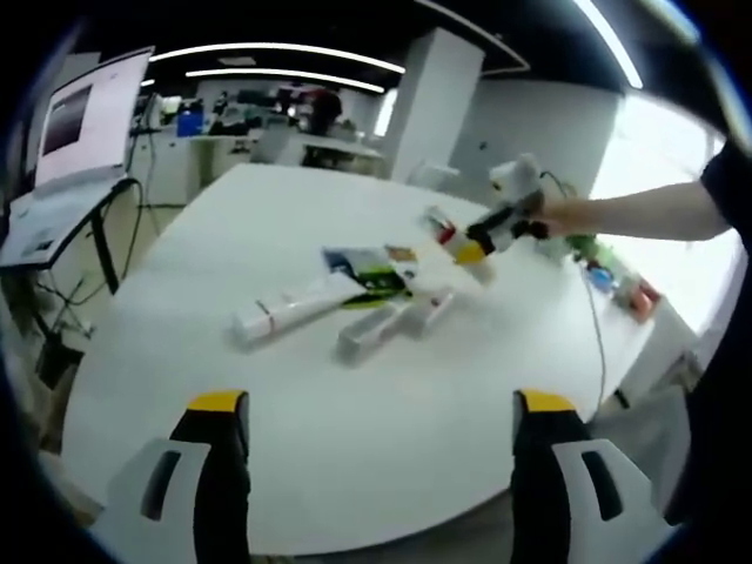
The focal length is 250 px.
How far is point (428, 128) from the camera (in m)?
2.550
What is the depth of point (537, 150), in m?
2.250
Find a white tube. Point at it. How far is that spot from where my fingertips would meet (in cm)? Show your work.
Where the fingertips would meet: pixel (377, 377), depth ≈ 12.4 cm
White tube: pixel (273, 314), depth ≈ 25.4 cm
Forward = object depth − fingertip depth = 25.4 − 12.4 = 13.0 cm
Right of the fingertips ≈ -11.6 cm
Down from the fingertips ≈ -1.4 cm
Distance = √(forward² + right² + down²) = √(13.0² + (-11.6)² + (-1.4)²) = 17.5 cm
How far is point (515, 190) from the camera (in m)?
0.312
